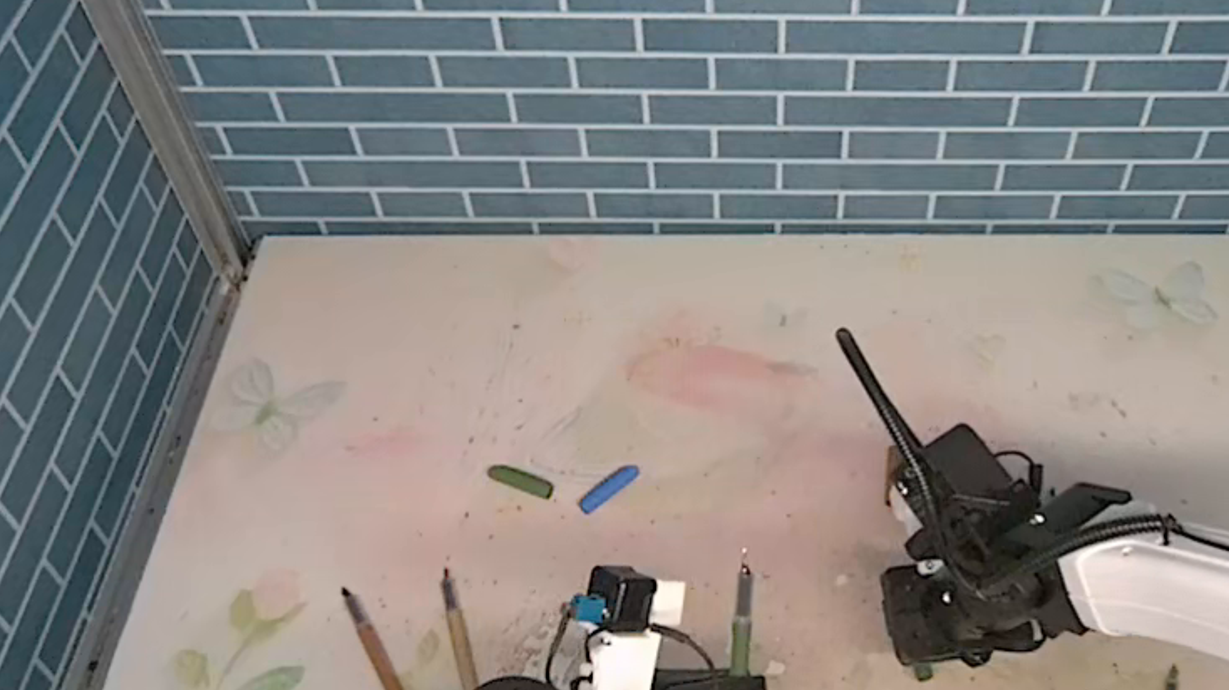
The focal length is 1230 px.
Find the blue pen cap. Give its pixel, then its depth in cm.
(615, 483), 105.1 cm
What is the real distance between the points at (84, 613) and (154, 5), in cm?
51.8
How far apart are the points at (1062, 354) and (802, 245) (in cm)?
27.8
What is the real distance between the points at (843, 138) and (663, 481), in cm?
37.4
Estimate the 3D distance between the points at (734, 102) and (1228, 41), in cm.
44.2
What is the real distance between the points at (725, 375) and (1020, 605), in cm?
49.0
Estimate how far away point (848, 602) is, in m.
0.991
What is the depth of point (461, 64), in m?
1.107
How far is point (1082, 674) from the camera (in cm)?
94.9
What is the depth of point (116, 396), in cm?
106.9
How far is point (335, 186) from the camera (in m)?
1.218
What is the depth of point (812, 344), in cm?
117.2
